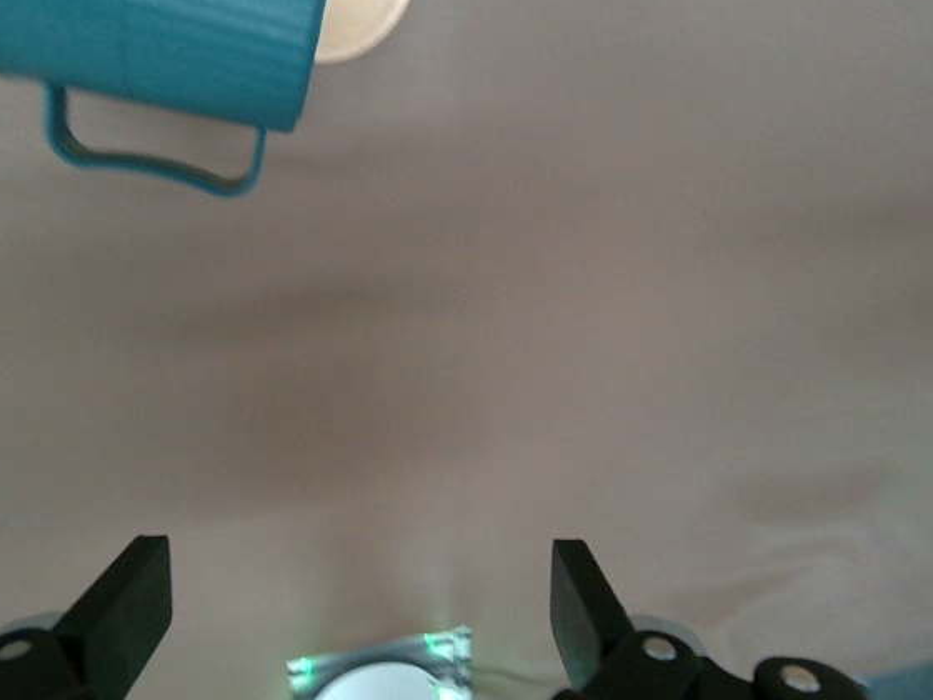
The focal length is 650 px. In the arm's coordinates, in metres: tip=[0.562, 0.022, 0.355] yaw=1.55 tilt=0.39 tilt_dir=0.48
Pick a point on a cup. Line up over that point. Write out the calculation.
Cup: pixel (144, 0)
Going straight down, the gripper lands at: (297, 196)
Offset right in the image ≈ -0.059 m
Offset up in the image ≈ 0.132 m
Image right, in the arm's axes = (cos(yaw), sin(yaw)) = (cos(1.55), sin(1.55)) = (0.021, 1.000)
Image up, in the arm's axes = (-sin(yaw), cos(yaw)) = (-1.000, 0.021)
Move = offset right × image right + offset up × image up = -0.059 × (0.021, 1.000) + 0.132 × (-1.000, 0.021) = (-0.133, -0.056) m
New position = tip + move = (0.562, 0.022) + (-0.133, -0.056) = (0.429, -0.034) m
Distance to move = √((-0.133)² + (-0.056)²) = 0.144 m
Lined up to begin with (within 0.02 m)? 0.144 ≥ 0.02, so no
